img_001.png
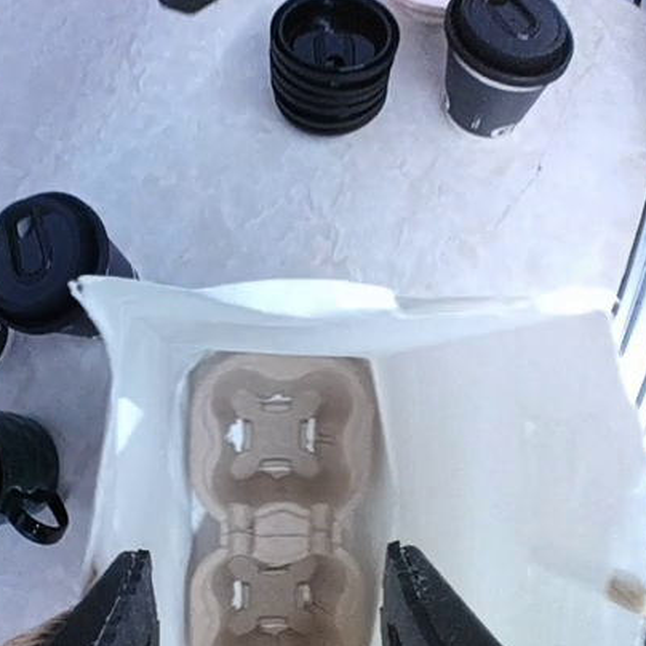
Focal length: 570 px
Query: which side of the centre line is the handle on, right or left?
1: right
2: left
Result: 2
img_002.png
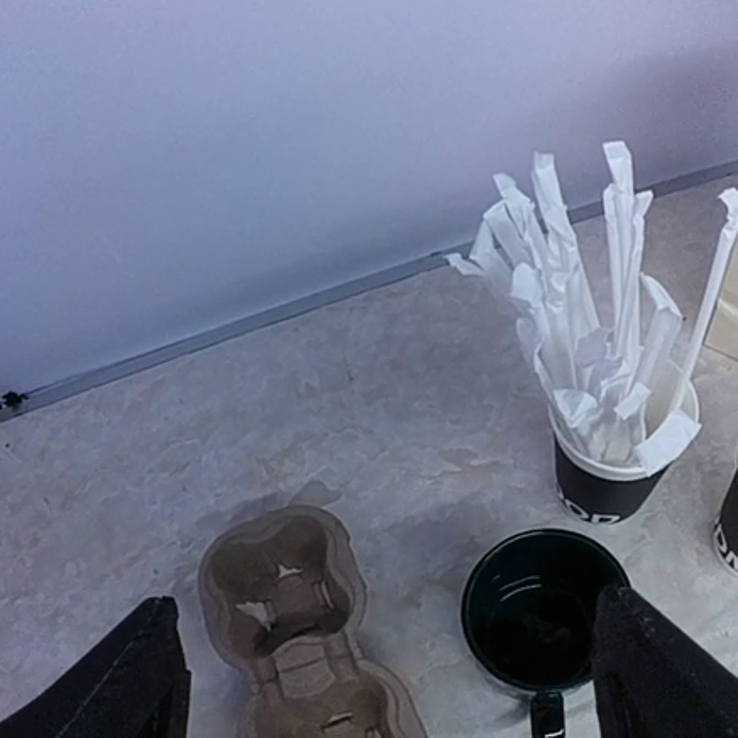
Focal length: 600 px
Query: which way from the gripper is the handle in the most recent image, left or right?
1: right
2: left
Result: 1
